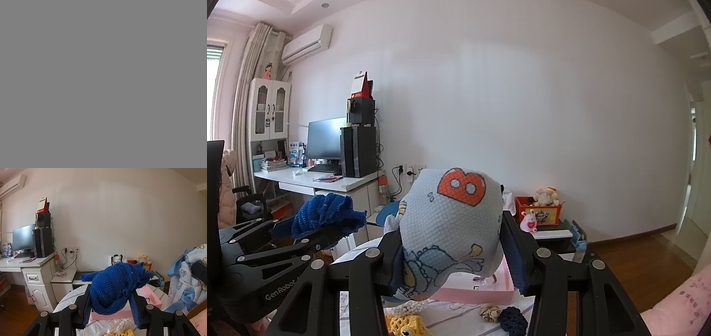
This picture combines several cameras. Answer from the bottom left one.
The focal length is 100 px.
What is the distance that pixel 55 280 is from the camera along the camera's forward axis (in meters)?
1.19

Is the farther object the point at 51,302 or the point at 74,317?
the point at 51,302

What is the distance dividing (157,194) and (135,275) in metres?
1.91

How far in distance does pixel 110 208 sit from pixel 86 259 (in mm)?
874

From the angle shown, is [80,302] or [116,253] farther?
[116,253]

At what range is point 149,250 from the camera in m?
1.58

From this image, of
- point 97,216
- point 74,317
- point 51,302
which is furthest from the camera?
point 97,216

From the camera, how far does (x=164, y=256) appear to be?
1.62 metres

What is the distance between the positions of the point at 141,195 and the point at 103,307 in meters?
1.75

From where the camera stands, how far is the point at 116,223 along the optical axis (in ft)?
4.83

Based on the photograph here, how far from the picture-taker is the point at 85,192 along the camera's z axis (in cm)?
134.1

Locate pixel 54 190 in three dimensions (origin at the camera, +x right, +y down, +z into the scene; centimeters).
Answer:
(-81.3, -105.2, 129.1)

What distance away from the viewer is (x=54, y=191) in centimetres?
129.3

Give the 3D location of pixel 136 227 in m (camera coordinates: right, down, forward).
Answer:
(0.519, -0.392, 1.498)

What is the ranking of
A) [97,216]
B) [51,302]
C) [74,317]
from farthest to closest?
[97,216]
[51,302]
[74,317]

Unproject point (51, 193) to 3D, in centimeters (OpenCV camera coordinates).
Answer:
(-86.8, -99.8, 129.9)

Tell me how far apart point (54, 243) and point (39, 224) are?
0.41m

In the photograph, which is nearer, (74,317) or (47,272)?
(74,317)

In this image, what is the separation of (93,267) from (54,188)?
150.8 cm

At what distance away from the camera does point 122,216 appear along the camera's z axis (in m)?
1.45

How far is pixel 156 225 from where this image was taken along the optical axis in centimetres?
150.0

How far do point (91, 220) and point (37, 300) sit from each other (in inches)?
56.58

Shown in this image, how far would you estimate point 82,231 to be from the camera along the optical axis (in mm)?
1465
